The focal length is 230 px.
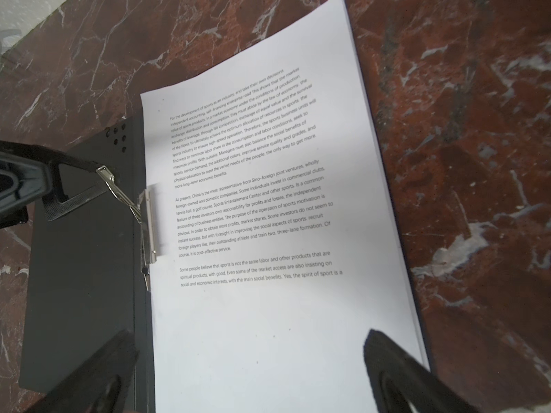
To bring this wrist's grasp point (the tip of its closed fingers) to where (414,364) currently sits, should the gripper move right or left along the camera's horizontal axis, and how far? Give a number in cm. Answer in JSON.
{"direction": "right", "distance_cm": 5.5}

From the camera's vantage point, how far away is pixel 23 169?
0.108m

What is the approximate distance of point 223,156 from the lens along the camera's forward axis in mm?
221

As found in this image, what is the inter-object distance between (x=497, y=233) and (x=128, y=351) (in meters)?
0.198

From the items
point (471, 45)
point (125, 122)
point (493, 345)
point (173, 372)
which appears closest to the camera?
point (493, 345)

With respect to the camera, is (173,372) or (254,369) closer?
(254,369)

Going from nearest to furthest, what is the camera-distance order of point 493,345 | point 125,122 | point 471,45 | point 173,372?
point 493,345 < point 471,45 < point 173,372 < point 125,122

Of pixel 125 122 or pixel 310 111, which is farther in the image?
pixel 125 122

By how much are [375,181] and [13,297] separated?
0.531 meters

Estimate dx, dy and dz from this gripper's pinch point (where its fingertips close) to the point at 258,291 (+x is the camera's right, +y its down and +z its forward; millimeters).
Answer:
(-2, 15, 98)

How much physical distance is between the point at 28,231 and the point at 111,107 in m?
0.244

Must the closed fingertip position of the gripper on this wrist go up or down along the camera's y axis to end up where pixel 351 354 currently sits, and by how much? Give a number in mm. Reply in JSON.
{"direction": "down", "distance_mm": 43}

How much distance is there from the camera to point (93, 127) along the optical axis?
1.006 ft

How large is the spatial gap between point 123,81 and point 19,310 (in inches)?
14.20

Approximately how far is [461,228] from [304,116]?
129 mm

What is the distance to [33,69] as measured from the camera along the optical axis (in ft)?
1.340

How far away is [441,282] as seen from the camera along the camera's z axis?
155mm

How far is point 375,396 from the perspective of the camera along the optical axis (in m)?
0.091

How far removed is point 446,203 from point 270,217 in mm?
118

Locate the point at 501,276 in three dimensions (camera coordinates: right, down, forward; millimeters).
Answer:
(125, 37, 147)

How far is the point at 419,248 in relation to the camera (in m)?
0.161

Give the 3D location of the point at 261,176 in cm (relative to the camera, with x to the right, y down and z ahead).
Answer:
(-1.4, -2.4, 20.5)

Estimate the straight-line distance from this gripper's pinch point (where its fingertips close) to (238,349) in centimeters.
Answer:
11.5

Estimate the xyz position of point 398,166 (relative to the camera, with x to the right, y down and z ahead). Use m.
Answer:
(0.083, -0.026, 0.172)

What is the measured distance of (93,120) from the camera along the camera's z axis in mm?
308

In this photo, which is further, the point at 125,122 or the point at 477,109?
the point at 125,122

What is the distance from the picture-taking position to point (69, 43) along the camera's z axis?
1.208 ft
